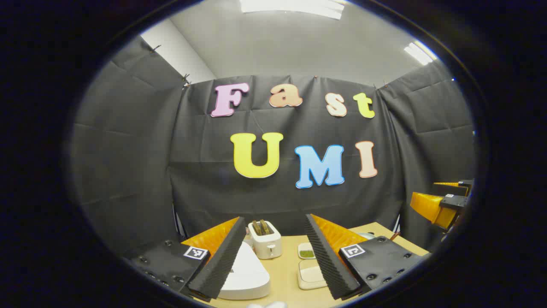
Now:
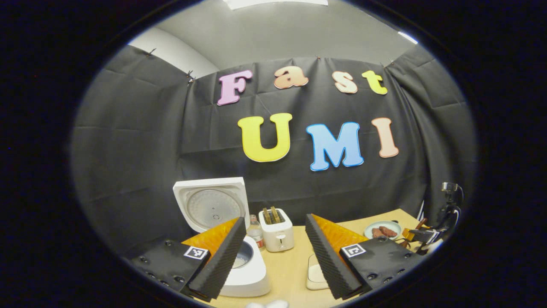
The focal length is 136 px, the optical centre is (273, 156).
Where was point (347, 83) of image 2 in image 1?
[338, 105]
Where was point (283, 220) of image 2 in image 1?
[272, 231]
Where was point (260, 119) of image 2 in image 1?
[253, 136]
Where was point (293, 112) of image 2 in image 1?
[284, 132]
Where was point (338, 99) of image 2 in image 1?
[327, 121]
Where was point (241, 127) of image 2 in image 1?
[234, 142]
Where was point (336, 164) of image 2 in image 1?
[319, 183]
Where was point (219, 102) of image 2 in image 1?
[212, 114]
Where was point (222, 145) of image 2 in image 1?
[213, 158]
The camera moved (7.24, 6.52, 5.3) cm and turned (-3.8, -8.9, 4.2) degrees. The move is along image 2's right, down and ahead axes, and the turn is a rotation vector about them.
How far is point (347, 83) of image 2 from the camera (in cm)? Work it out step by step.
Match in image 1: (338, 105)
Lens distortion: too large to triangulate
Estimated depth: about 80.0 cm
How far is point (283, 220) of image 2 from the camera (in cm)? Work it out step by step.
Match in image 1: (272, 231)
Lens distortion: too large to triangulate
Estimated depth: about 58.9 cm
